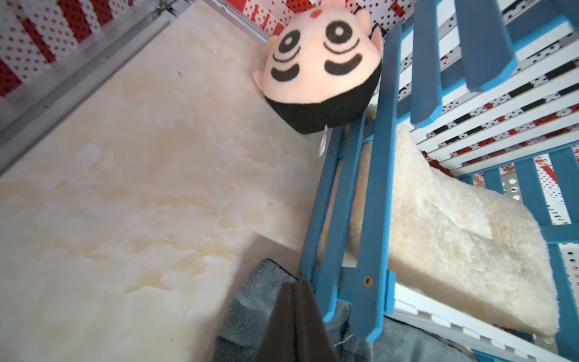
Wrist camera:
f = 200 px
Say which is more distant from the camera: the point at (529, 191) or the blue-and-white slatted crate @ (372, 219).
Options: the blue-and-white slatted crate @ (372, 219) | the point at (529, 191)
the point at (529, 191)
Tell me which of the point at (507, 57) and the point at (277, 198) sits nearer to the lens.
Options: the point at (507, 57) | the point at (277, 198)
the point at (507, 57)
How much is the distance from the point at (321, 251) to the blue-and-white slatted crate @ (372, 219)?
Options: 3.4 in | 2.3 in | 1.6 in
2.3 in
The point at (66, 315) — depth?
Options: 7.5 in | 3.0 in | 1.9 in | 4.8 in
4.8 in
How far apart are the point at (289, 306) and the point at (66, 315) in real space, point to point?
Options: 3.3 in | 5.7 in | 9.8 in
5.7 in
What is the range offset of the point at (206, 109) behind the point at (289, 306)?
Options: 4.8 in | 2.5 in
4.8 in
